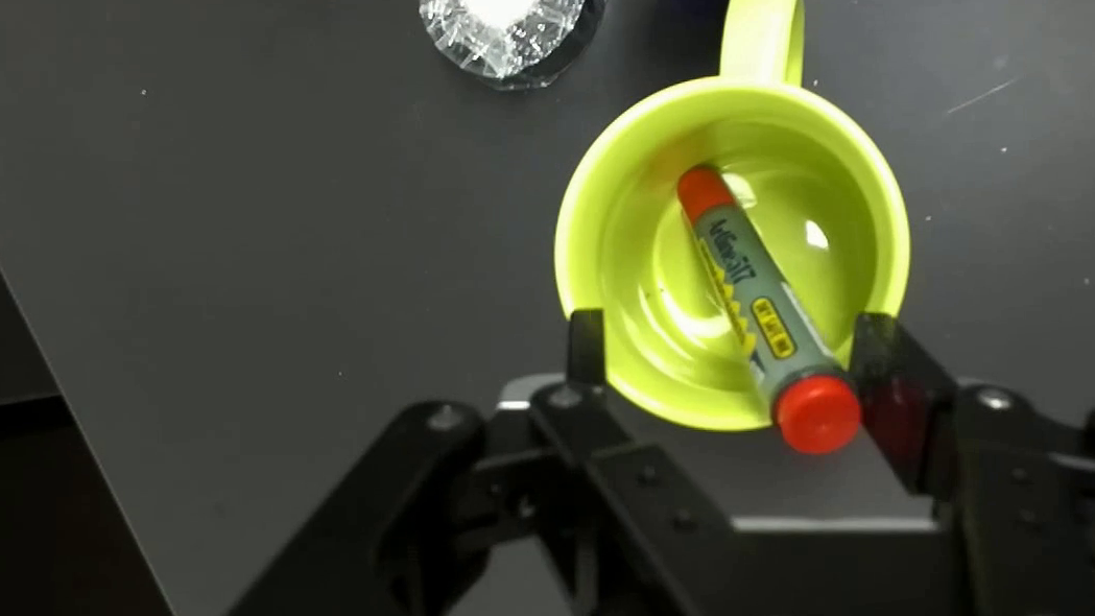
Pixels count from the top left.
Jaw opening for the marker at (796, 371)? 1.7 cm
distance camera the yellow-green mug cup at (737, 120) 20.6 cm
